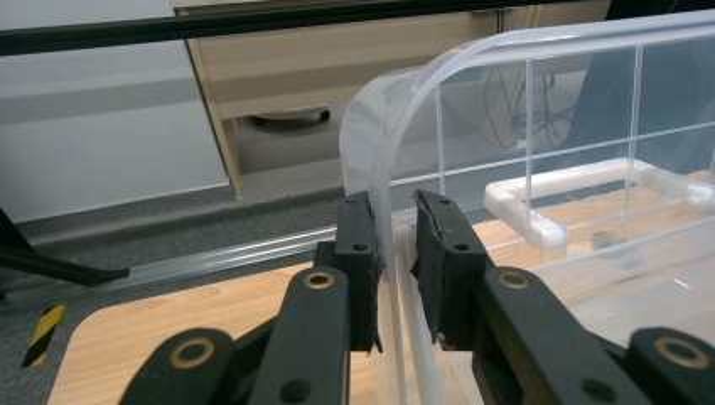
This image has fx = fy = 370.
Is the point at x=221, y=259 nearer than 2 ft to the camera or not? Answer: no
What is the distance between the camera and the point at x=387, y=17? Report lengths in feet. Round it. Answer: Approximately 3 ft.
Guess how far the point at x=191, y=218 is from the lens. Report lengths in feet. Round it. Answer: The camera is 4 ft from the point at x=191, y=218.
